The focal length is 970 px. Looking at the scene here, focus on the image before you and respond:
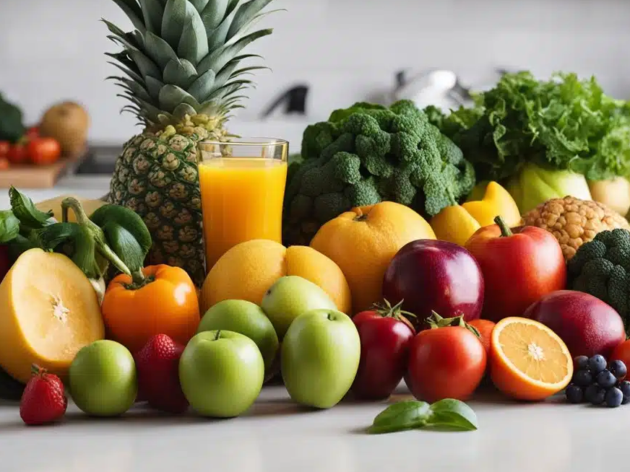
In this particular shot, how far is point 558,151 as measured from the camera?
1952mm

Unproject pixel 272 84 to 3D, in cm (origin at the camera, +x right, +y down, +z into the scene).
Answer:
(-18, -63, 404)

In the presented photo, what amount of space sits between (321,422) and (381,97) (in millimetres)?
3099

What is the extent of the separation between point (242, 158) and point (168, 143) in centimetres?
16

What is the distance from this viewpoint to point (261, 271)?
1.24 metres

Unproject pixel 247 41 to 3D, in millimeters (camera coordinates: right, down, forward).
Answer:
(-110, -318, 1598)

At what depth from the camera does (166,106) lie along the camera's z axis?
62.3 inches

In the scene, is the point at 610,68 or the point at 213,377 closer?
the point at 213,377

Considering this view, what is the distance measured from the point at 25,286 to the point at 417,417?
48 centimetres

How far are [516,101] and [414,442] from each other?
44.5 inches

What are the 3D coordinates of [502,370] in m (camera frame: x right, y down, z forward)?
(0.22, 0.16, 1.13)

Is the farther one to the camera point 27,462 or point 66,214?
point 66,214

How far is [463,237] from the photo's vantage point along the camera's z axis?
1.52 meters

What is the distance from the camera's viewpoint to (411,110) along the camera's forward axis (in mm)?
1659

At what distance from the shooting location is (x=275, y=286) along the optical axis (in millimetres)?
1185

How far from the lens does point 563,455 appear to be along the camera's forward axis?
966 millimetres

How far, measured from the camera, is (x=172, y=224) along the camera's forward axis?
152 centimetres

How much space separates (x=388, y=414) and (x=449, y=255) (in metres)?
0.27

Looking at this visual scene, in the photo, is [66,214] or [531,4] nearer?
[66,214]

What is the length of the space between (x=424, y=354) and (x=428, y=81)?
2.79m

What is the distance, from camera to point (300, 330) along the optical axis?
42.8 inches

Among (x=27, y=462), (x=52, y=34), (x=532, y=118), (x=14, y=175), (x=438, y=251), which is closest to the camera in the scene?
(x=27, y=462)

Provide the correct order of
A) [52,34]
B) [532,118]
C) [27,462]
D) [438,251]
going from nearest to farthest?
[27,462] → [438,251] → [532,118] → [52,34]
